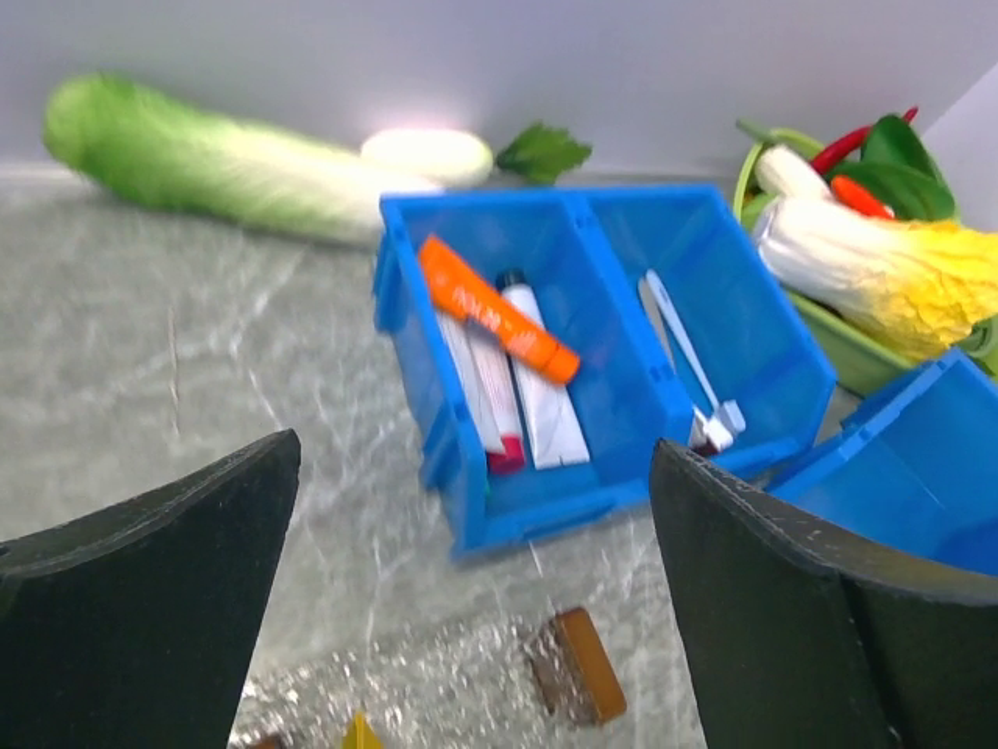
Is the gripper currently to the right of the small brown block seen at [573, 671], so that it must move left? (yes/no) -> no
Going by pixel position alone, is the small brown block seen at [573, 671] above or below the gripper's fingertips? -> below
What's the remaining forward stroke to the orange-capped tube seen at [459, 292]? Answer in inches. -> 10.3in
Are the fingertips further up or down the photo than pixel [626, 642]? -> up
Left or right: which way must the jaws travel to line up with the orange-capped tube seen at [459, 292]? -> left
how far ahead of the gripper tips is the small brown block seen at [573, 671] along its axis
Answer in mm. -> 7mm
